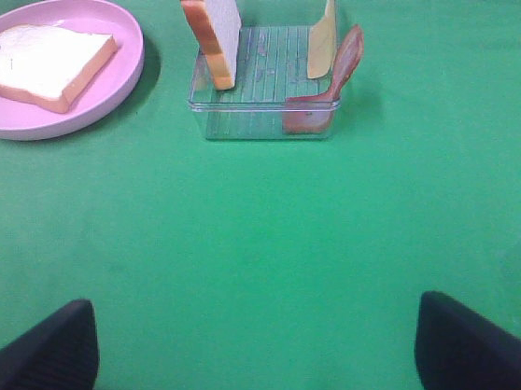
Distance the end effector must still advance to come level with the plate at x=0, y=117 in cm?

37.2 cm

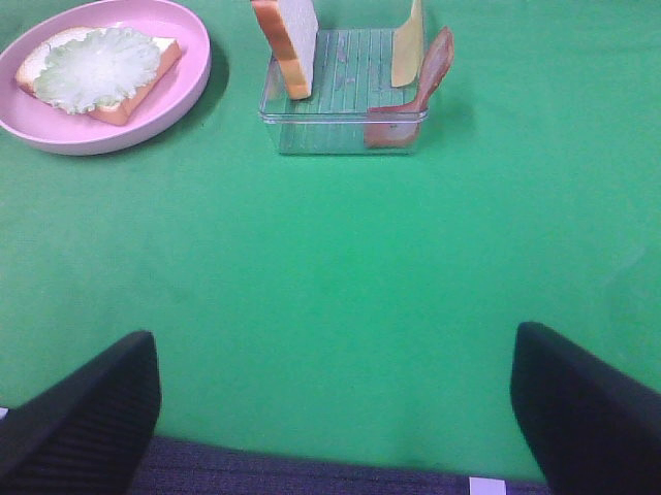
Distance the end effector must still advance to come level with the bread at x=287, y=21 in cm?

35.1 cm

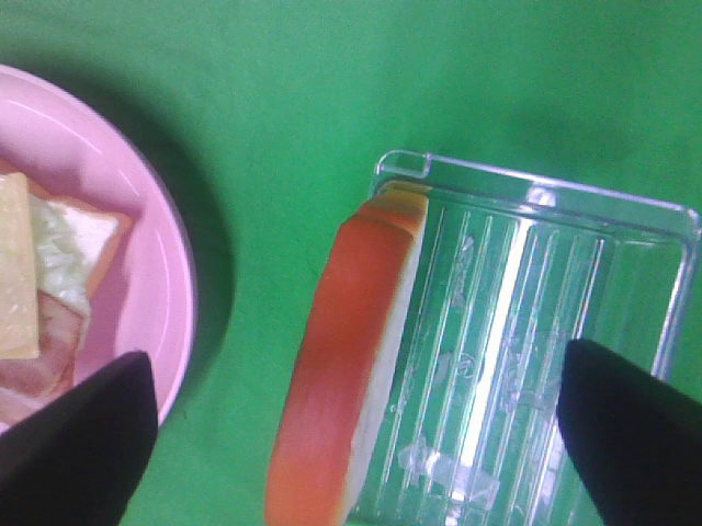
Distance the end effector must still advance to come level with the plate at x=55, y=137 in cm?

16.3 cm

